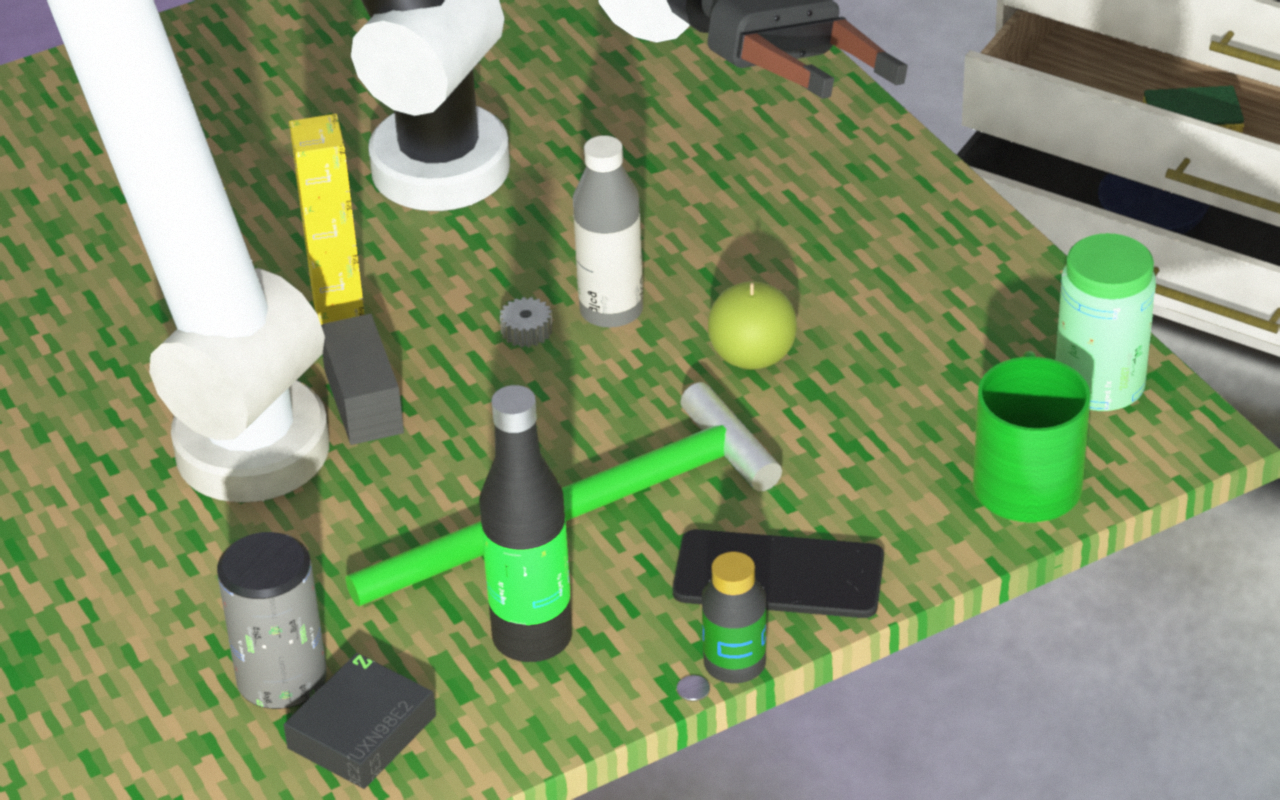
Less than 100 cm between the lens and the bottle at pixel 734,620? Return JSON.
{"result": false}

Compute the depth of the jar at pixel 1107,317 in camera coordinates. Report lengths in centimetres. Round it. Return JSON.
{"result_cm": 236}

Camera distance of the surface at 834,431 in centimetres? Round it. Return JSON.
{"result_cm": 242}

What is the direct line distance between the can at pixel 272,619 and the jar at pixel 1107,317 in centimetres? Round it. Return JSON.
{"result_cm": 69}

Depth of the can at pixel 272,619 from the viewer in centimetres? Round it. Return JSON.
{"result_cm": 215}

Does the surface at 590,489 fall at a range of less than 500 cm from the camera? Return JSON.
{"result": true}

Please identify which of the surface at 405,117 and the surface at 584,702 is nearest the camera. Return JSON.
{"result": "surface at 584,702"}

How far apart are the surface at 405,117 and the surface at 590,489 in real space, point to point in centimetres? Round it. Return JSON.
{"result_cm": 44}

